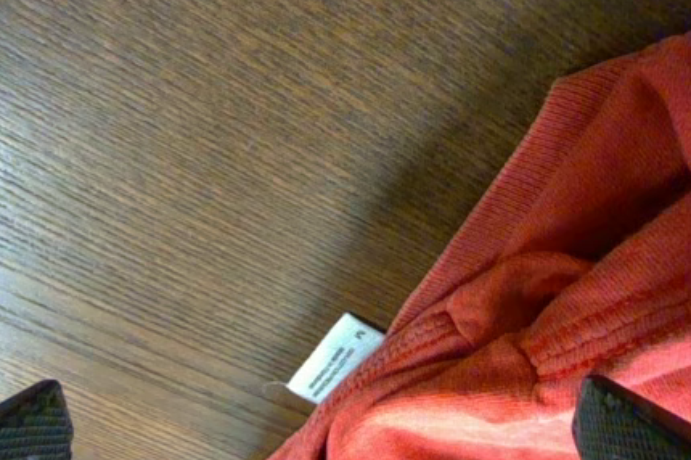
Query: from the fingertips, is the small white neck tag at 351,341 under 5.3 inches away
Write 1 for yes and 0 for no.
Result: 1
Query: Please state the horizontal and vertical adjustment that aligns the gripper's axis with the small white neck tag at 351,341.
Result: right 0.3 inches, down 1.0 inches
